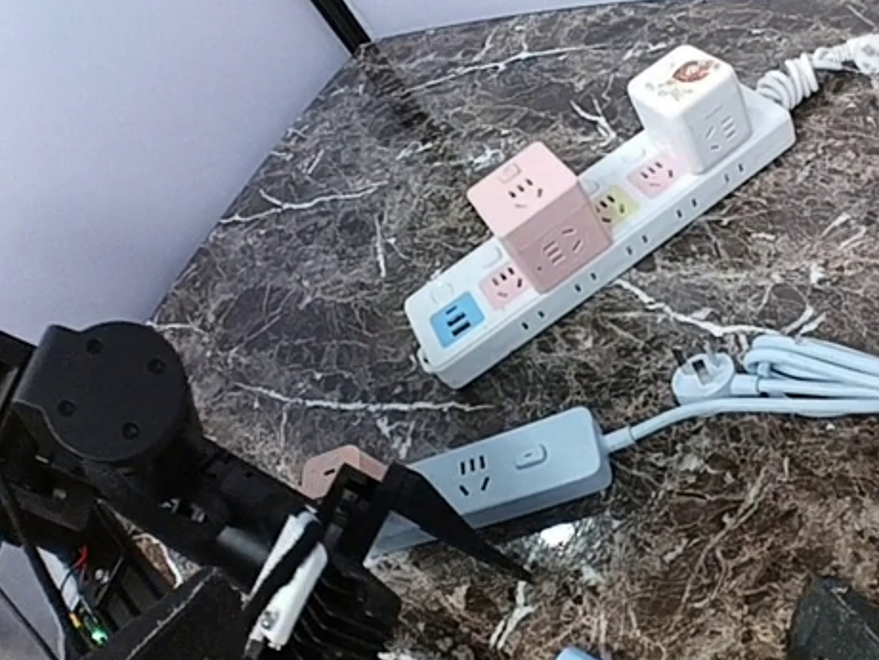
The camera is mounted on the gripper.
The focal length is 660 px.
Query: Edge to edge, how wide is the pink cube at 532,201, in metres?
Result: 0.057 metres
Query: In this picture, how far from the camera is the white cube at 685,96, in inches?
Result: 14.8 inches
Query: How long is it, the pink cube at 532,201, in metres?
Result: 0.081 metres
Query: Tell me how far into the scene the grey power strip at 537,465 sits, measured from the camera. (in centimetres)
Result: 34.6 centimetres
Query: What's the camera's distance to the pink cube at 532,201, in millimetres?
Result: 382 millimetres
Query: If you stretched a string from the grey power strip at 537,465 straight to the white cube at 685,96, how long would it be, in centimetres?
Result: 23.2 centimetres
